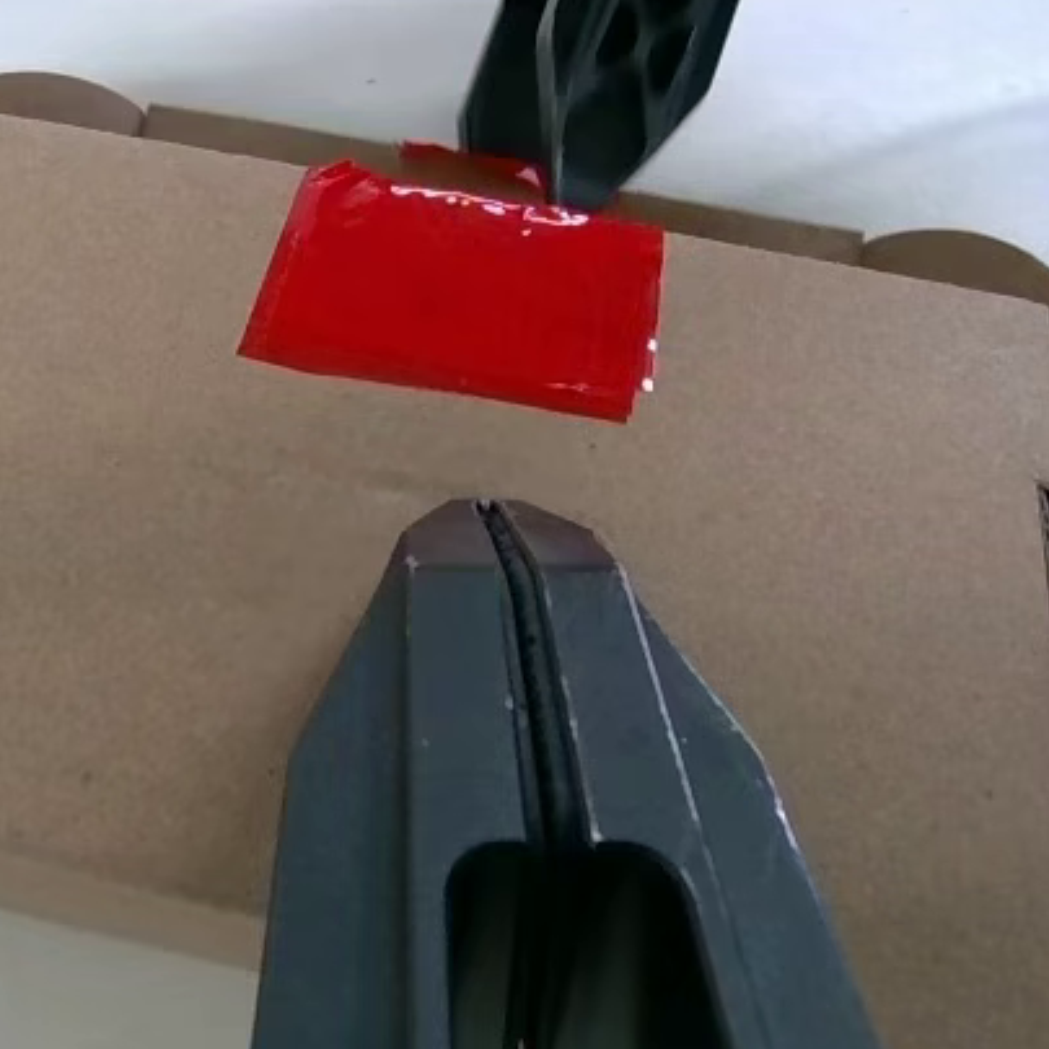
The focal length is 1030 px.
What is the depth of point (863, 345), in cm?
11.6
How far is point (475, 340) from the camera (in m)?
0.115
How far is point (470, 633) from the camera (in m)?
0.069
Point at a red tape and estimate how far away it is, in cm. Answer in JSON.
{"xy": [407, 286], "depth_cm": 11.9}
